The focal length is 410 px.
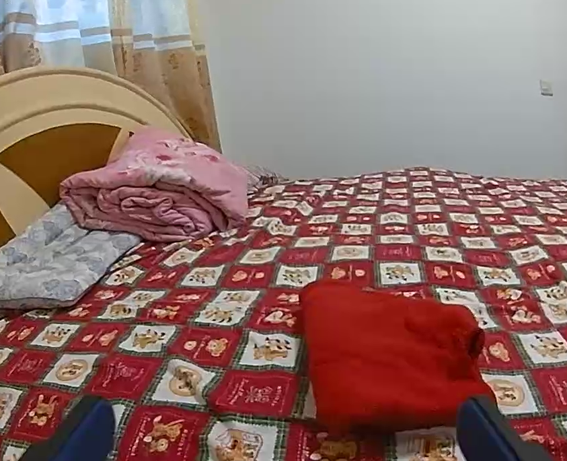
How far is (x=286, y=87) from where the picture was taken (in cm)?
236.3

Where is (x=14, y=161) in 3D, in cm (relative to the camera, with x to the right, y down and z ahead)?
(-69.4, -20.1, 89.7)

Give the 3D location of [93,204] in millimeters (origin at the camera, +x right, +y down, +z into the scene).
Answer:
(-516, -82, 1042)

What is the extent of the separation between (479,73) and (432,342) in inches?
90.77

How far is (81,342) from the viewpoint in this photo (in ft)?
1.92

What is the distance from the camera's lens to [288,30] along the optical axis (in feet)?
7.53

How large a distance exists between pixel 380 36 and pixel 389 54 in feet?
0.41

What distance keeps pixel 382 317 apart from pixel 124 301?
49.4 centimetres

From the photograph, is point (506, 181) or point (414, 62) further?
point (414, 62)

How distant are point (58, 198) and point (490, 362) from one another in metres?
1.12

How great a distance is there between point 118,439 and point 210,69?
237.9cm

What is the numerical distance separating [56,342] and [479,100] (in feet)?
8.07

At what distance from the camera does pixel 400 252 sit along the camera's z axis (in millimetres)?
814

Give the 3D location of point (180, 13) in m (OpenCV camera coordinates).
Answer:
(-0.468, -1.021, 1.685)

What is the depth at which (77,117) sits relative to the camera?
1130 millimetres

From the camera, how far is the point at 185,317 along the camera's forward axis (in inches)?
24.81

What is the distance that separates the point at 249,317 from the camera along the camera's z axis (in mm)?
626

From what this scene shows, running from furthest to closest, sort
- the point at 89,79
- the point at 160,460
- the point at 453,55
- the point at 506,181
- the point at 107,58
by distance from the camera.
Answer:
the point at 453,55 → the point at 506,181 → the point at 107,58 → the point at 89,79 → the point at 160,460

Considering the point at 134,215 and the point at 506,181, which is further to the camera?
the point at 506,181

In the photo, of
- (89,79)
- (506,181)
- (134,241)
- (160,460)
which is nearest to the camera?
(160,460)

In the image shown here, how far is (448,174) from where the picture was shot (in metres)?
1.66

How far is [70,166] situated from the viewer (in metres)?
1.11

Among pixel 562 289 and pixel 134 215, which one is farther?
pixel 134 215
